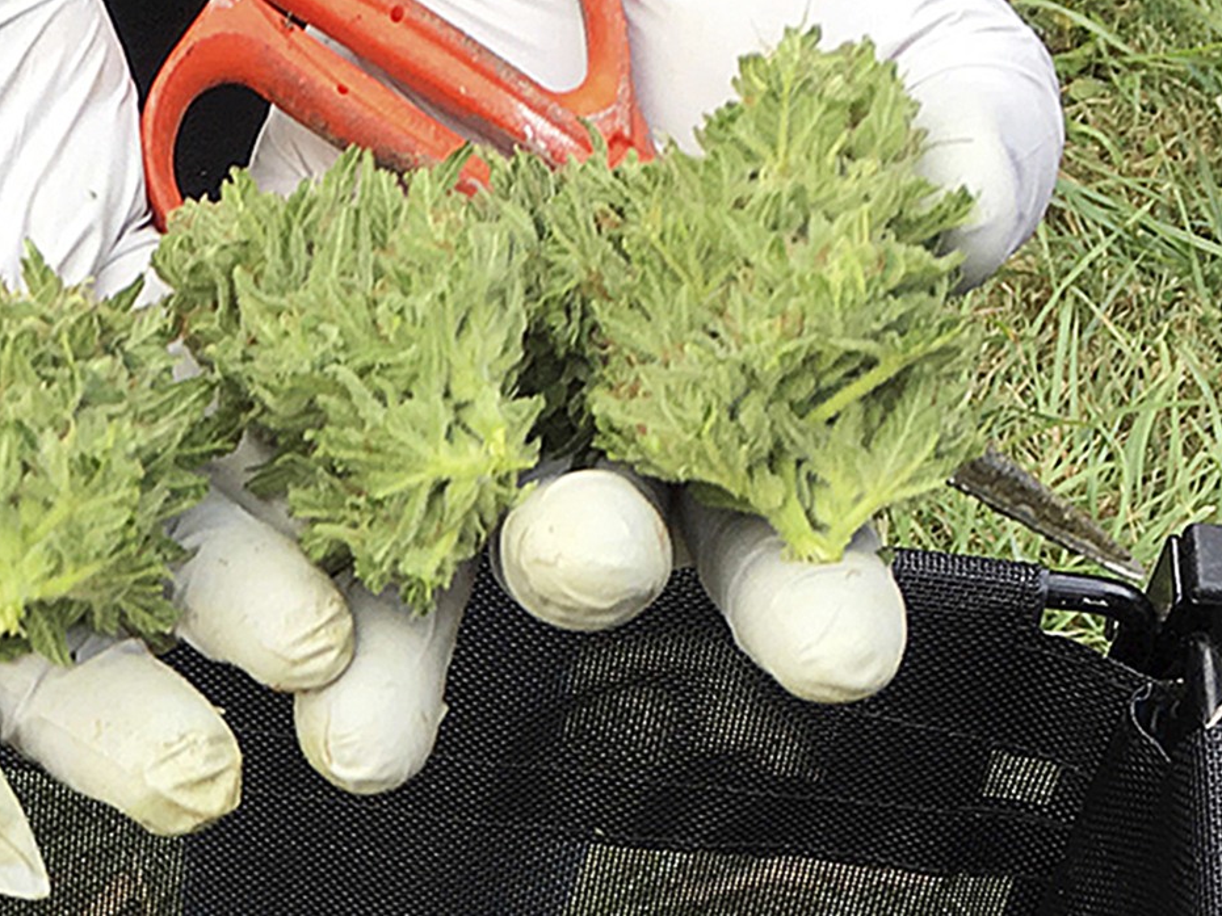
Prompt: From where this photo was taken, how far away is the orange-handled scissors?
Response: ~0.533 m

